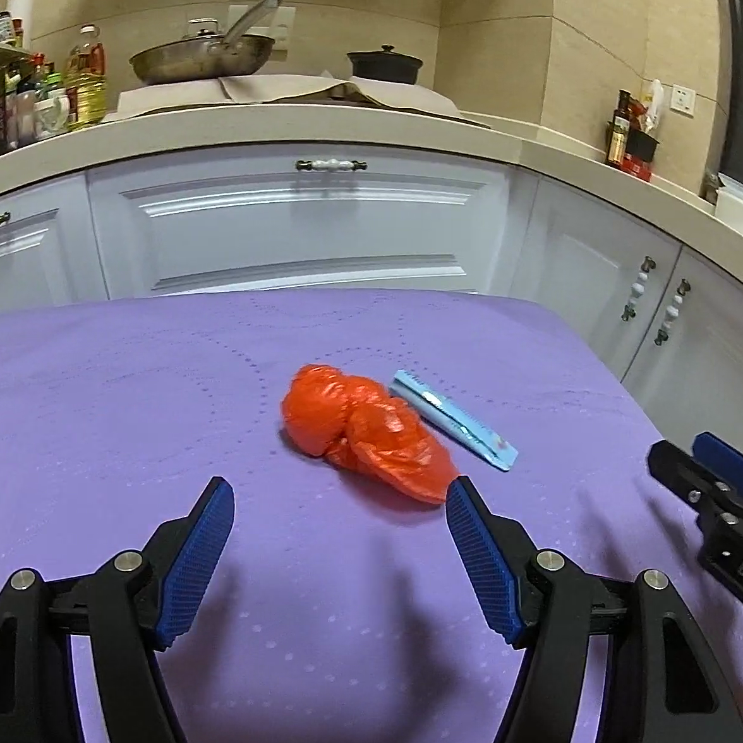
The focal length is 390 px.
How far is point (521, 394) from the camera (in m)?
0.254
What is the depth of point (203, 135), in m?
0.456
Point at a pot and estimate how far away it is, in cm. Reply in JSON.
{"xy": [383, 64], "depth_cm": 66.2}
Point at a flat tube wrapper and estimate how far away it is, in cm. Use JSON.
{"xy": [457, 419], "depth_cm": 21.4}
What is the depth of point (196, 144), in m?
0.463
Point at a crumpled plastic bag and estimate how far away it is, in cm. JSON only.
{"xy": [369, 440], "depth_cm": 17.1}
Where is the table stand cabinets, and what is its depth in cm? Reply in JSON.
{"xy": [296, 231], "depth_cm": 62.2}
